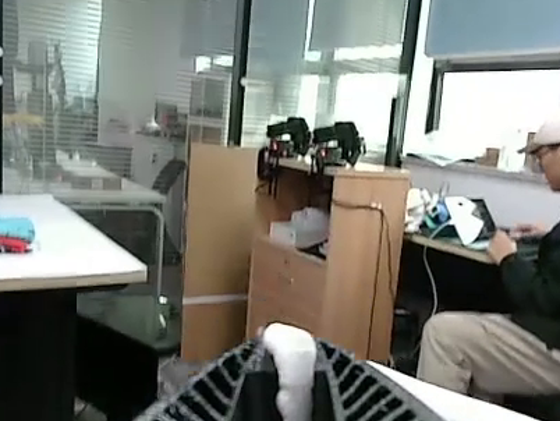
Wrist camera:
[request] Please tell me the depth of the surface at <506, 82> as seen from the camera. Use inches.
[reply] ~95.9 in
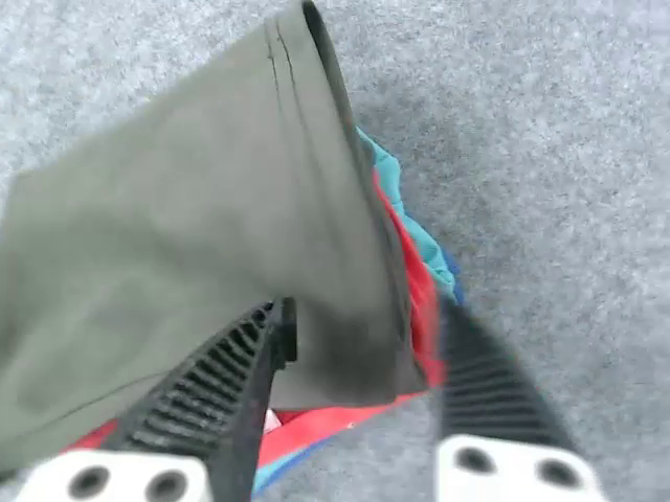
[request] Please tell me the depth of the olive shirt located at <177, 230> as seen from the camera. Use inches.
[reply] ~7.2 in
